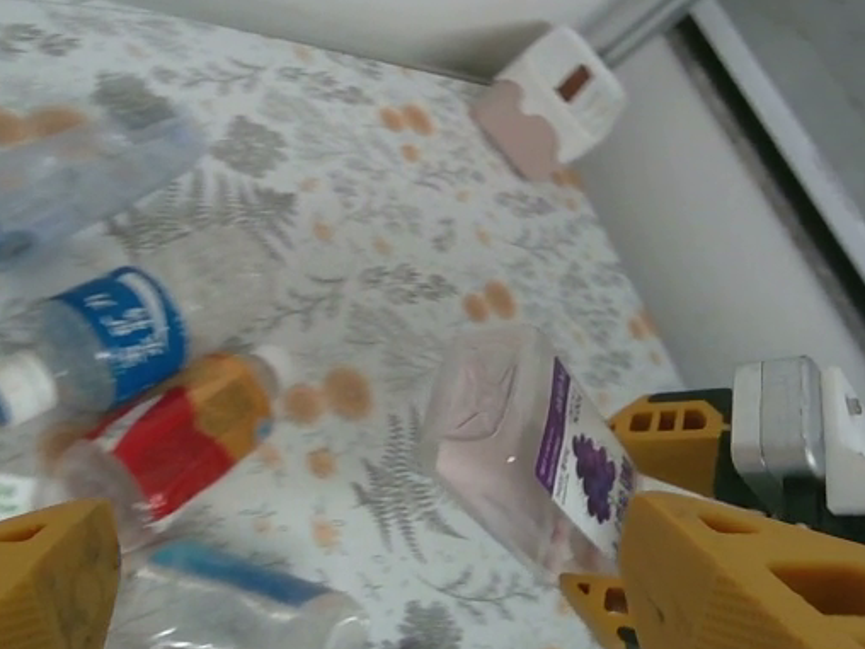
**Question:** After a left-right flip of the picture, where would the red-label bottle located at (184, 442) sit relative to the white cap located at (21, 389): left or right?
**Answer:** Left

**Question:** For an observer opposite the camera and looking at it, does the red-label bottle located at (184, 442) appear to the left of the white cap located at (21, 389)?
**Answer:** Yes

